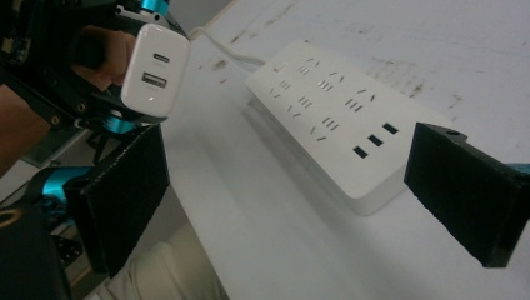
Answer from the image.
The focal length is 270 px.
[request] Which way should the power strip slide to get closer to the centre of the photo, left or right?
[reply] Left.
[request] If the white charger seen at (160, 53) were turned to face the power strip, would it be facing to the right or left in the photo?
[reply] Right.
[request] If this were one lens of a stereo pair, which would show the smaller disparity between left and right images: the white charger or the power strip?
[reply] The power strip.
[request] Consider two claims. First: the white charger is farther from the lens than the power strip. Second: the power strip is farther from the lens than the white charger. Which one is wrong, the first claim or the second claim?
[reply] The first claim.
